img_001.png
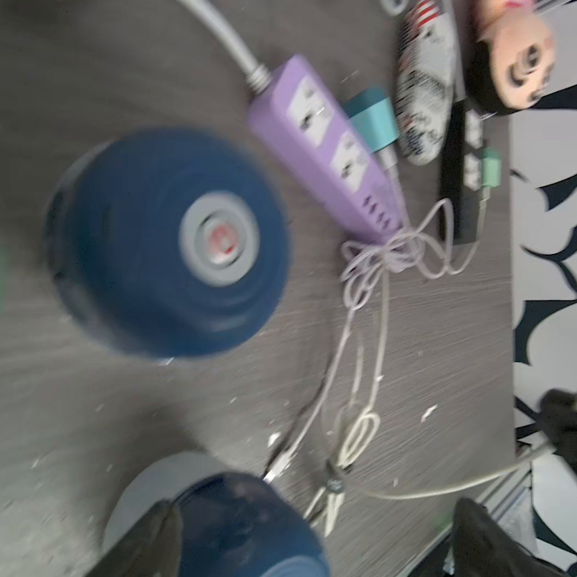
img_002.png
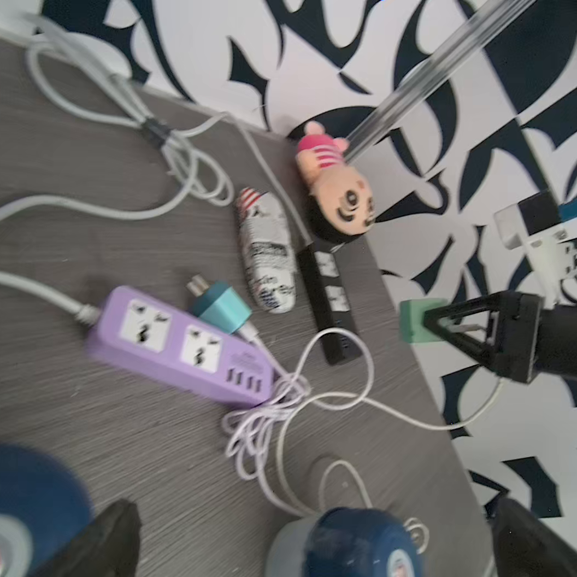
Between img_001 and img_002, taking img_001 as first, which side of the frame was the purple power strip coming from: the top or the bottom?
the top
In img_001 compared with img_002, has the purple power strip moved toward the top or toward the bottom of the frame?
toward the top
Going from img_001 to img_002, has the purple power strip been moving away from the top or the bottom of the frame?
the top
